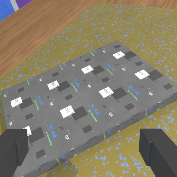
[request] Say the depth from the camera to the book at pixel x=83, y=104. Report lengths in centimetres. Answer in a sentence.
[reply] The camera is separated from the book at pixel x=83, y=104 by 25.8 centimetres.
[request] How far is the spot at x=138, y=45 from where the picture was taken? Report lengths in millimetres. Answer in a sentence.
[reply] Seen from the camera, the spot at x=138, y=45 lies at a depth of 362 millimetres.
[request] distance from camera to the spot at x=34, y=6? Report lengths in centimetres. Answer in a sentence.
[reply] From the lens, the spot at x=34, y=6 is about 61.9 centimetres away.
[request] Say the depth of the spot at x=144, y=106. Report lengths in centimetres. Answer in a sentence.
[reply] In camera coordinates, the spot at x=144, y=106 has a depth of 23.9 centimetres.
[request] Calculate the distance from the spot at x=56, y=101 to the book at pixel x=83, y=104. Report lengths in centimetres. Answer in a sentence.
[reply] The spot at x=56, y=101 and the book at pixel x=83, y=104 are 4.3 centimetres apart.
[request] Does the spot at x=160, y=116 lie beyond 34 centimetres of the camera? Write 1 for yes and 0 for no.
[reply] 0
